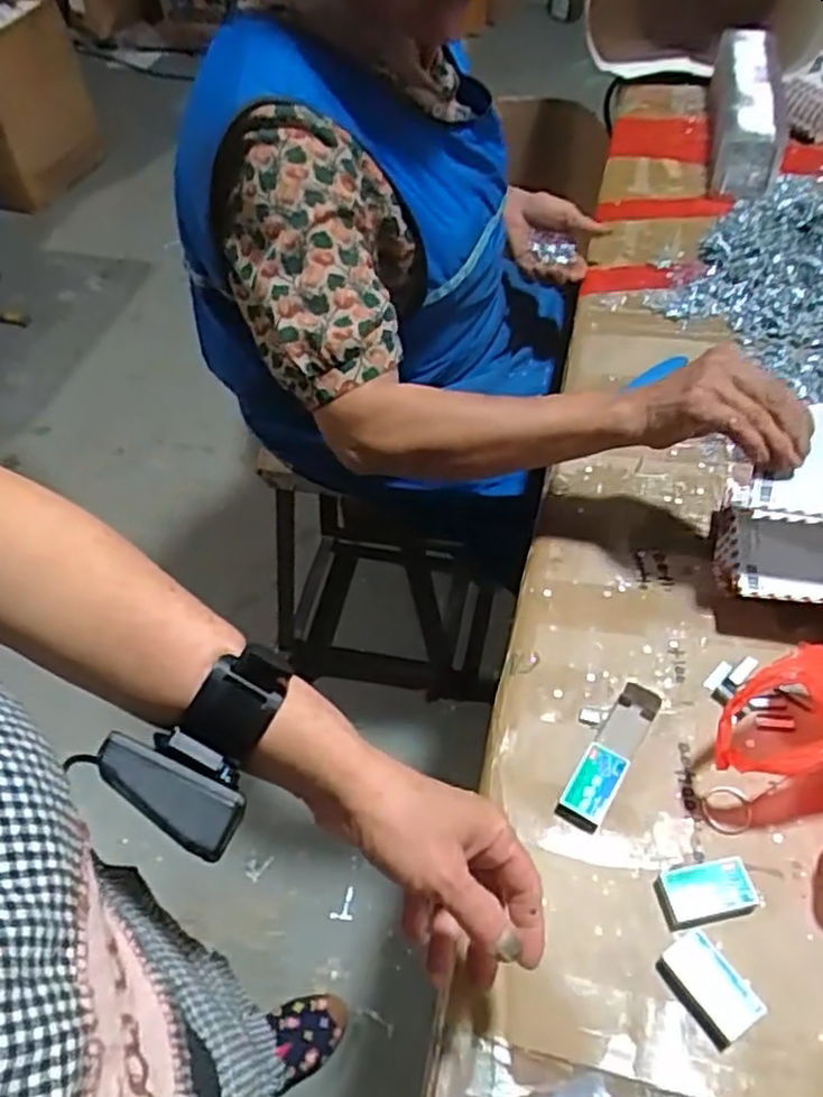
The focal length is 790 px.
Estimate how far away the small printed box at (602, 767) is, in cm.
53.5
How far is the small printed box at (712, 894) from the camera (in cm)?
47.8
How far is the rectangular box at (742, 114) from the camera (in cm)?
102.8
